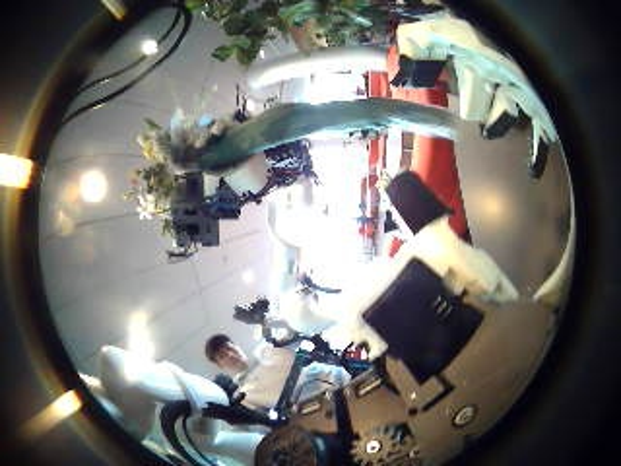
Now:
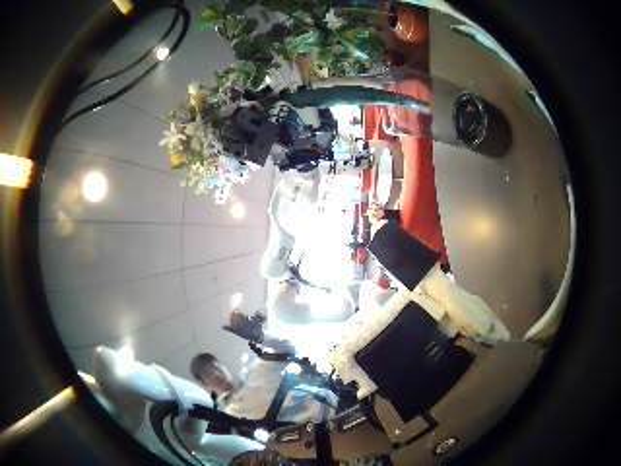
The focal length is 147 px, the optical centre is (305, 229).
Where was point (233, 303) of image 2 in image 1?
[245, 283]
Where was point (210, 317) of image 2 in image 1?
[224, 299]
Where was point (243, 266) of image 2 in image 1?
[252, 246]
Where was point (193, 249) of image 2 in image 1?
hidden
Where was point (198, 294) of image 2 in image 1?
[210, 277]
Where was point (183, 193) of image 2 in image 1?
hidden
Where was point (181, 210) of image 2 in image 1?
hidden
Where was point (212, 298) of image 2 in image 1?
[224, 279]
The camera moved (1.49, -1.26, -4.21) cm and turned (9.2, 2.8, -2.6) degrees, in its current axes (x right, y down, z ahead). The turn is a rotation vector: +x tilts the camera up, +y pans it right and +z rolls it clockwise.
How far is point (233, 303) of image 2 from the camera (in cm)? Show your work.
In image 1: (245, 283)
Lens distortion: too large to triangulate
Depth by eye ~ 216.6 cm
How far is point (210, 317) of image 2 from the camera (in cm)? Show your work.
In image 1: (224, 299)
Lens distortion: too large to triangulate
Depth by eye ~ 167.8 cm
